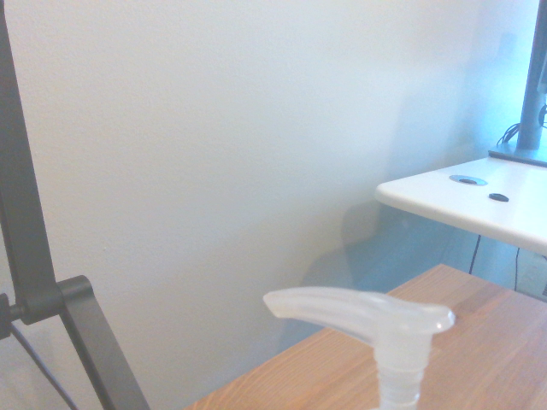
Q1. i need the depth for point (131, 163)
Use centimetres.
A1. Roughly 61.1 cm.

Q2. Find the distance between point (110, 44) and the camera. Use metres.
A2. Approximately 0.547 m.

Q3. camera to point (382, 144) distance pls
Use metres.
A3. It's about 0.999 m away.

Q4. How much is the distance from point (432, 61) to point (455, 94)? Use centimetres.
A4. Estimated: 15.2 cm.

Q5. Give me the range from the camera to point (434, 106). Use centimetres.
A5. The depth is 109.7 cm.

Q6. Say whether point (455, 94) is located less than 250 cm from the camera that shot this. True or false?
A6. true

